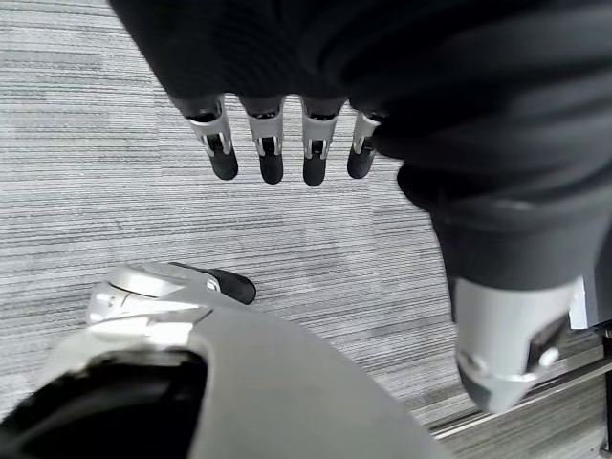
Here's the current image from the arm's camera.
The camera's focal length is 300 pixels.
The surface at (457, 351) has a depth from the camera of 9 centimeters.
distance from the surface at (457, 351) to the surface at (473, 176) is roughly 6 centimeters
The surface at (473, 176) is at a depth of 6 centimeters.
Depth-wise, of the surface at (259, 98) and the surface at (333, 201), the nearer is the surface at (259, 98).
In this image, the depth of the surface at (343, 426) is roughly 7 centimeters.
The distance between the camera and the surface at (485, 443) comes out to 81 centimeters.
